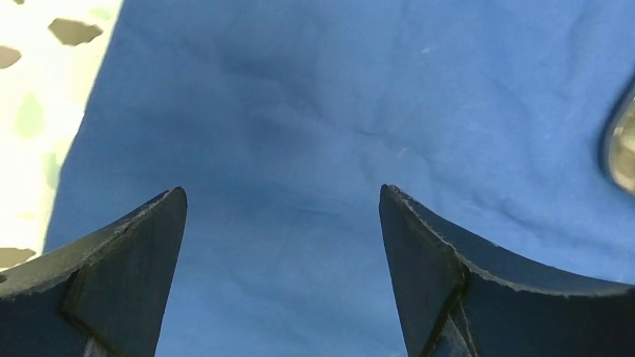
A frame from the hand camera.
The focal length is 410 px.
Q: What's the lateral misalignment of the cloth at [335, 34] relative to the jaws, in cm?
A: Maybe 2.2 centimetres right.
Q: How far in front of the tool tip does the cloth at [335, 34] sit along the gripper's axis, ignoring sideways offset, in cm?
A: 7.3 centimetres or so.
